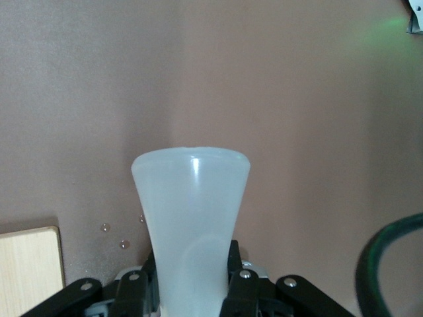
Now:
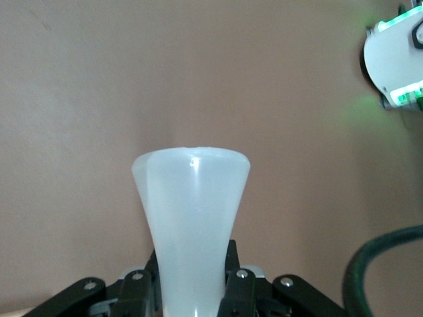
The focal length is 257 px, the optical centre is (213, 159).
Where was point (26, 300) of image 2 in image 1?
[33, 221]
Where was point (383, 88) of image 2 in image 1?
[418, 8]
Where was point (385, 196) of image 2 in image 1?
[390, 134]
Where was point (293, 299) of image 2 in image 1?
on the gripper
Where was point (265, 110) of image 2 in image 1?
[282, 30]
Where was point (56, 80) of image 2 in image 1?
out of view
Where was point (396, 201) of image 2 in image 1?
[399, 139]
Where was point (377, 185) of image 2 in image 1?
[385, 122]
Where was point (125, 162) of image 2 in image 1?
[124, 83]
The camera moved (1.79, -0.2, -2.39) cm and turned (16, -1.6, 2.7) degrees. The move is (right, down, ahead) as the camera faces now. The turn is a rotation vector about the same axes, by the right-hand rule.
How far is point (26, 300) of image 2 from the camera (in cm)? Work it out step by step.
In image 1: (33, 221)
Lens distortion: small
Without the rotation = (33, 221) rotated by (-16, 1.6, -2.7) degrees = (28, 312)
Disparity in y = 312 - 300 = 12 px
Pixels from centre = 312 - 159 = 153 px
Depth = (focal length × move down - pixels from centre × move ahead) / disparity = (257 × (-0.2) - 153 × (-2.39)) / 12 = (-51.4 - (-365.67)) / 12 = 314.27 / 12 = 26.2 cm
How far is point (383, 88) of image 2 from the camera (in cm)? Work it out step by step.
In image 1: (418, 8)
Lens distortion: small
Without the rotation = (418, 8) rotated by (-16, 1.6, -2.7) degrees = (400, 82)
Disparity in x = 400 - 383 = 17 px
Pixels from centre = 400 - 213 = 187 px
Depth = (focal length × move right - pixels from centre × move ahead) / disparity = (257 × 1.79 - 187 × (-2.39)) / 17 = (460.03 - (-446.93)) / 17 = 906.96 / 17 = 53.4 cm
